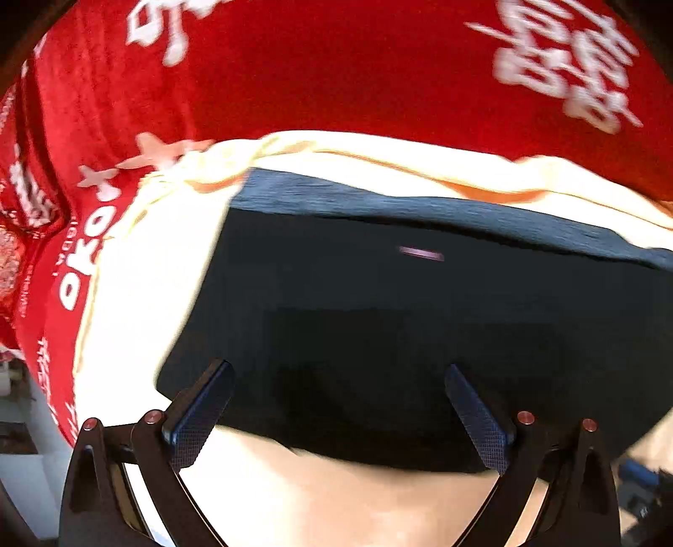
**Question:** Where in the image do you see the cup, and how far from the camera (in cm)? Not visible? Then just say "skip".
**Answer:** skip

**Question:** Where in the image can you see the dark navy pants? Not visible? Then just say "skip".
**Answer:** x=400, y=316

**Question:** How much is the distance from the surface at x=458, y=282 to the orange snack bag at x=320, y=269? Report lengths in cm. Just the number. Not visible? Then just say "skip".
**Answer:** skip

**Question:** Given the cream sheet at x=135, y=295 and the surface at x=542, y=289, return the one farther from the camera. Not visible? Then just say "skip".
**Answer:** cream sheet at x=135, y=295

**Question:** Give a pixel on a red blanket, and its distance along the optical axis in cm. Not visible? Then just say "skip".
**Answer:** x=295, y=76, 15.2 centimetres

